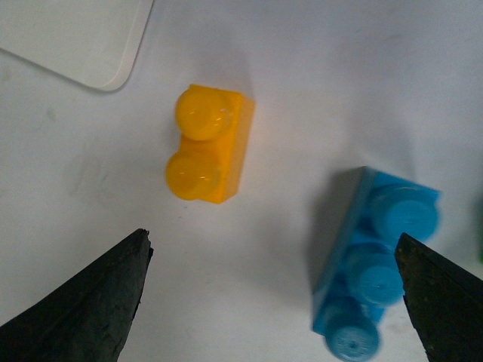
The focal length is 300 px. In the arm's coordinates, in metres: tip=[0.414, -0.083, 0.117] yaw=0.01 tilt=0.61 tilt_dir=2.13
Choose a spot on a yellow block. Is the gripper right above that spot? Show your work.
Yellow block: at (213, 117)
Where the gripper would land: (309, 211)
Gap right in the image ~ -0.045 m
Gap up in the image ~ 0.053 m
Image right, in the arm's axes = (cos(yaw), sin(yaw)) = (cos(0.01), sin(0.01)) = (1.000, 0.010)
Image up, in the arm's axes = (-sin(yaw), cos(yaw)) = (-0.010, 1.000)
Move = gap right * image right + gap up * image up = -0.045 * (1.000, 0.010) + 0.053 * (-0.010, 1.000) = (-0.046, 0.053) m
Target = tip + move = (0.414, -0.083) + (-0.046, 0.053) = (0.368, -0.030) m
Distance to move = sqrt((-0.046)**2 + 0.053**2) = 0.070 m
Lined up (within 0.02 m)? 0.070 >= 0.02, so no
